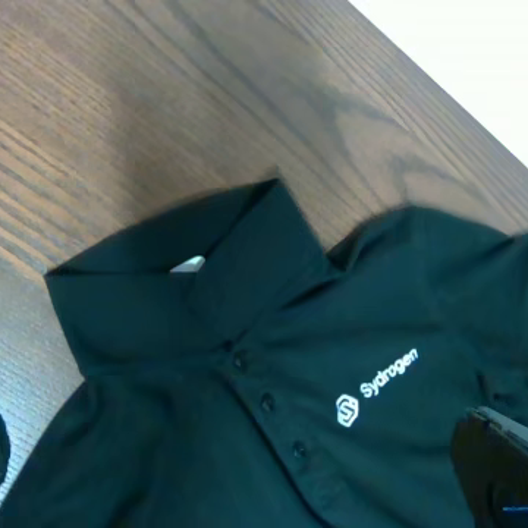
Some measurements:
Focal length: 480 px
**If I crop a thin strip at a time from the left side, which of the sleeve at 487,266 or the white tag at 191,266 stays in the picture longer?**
the sleeve

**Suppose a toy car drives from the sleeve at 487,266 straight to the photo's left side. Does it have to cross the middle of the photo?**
yes

